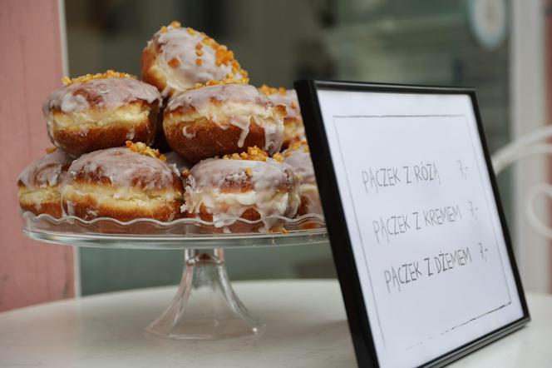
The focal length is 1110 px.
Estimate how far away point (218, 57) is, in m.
0.920
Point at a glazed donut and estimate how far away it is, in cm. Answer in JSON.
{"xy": [122, 186], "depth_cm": 82.4}
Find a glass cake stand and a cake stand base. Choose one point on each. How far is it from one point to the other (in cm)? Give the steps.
Glass cake stand: at (201, 262), depth ~ 91.5 cm
Cake stand base: at (205, 303), depth ~ 91.6 cm
Gap in the image plane ~ 3.4 cm
Depth gap = 91.6 - 91.5 = 0.1 cm
Distance = sqrt(gap in the image plane**2 + depth gap**2) = sqrt(3.4**2 + 0.1**2) = 3.4 cm
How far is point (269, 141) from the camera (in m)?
0.869
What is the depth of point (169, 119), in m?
0.862
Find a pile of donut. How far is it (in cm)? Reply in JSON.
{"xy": [174, 141], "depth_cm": 86.5}
